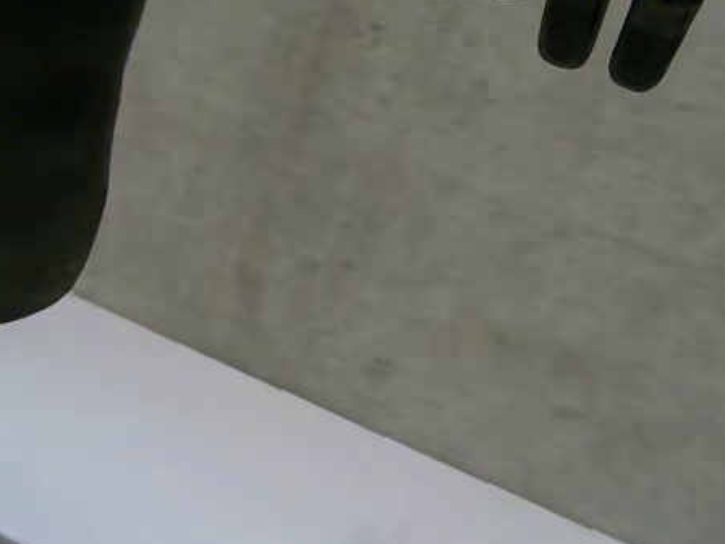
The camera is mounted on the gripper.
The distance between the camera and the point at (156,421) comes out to 24.6 inches.
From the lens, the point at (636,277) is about 25.7 inches away.
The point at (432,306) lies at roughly 27.9 inches from the camera.
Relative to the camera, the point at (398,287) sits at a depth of 28.2 inches.
